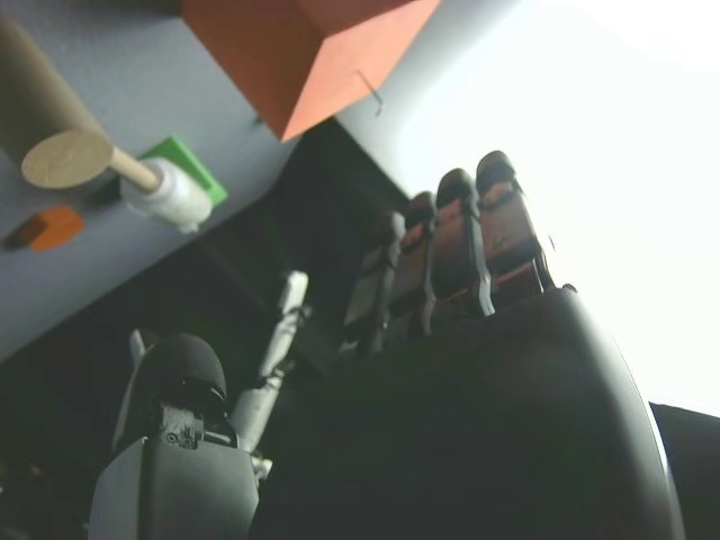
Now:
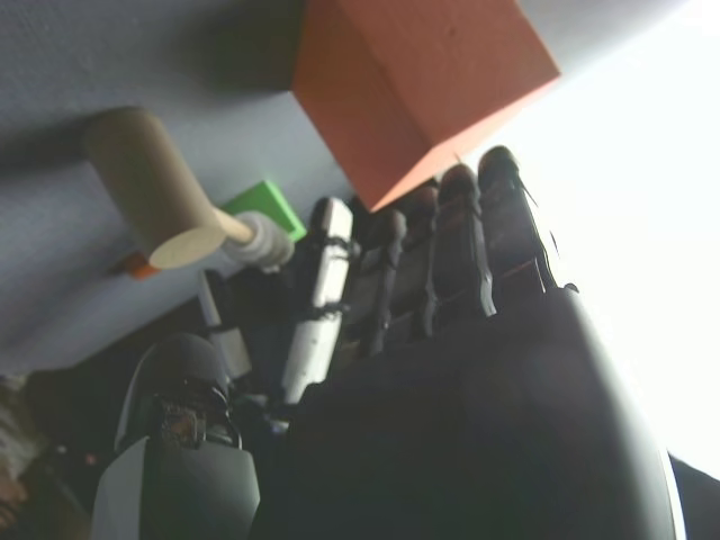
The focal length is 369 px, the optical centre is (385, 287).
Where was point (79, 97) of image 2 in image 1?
out of view
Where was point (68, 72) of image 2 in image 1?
out of view
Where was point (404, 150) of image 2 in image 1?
[300, 50]
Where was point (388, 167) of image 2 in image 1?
[289, 77]
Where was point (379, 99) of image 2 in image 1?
out of view
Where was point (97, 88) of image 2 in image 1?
out of view
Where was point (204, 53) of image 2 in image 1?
out of view
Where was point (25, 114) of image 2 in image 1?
out of view
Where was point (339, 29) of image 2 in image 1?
out of view
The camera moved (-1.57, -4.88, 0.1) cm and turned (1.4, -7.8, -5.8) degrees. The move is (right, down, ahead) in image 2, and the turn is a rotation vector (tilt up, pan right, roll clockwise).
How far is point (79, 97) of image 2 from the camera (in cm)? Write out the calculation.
In image 1: out of view, so can't triangulate
Depth by eye ≈ 16.6 cm
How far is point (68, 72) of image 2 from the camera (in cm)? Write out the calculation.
In image 1: out of view, so can't triangulate
Depth by eye ≈ 15.2 cm
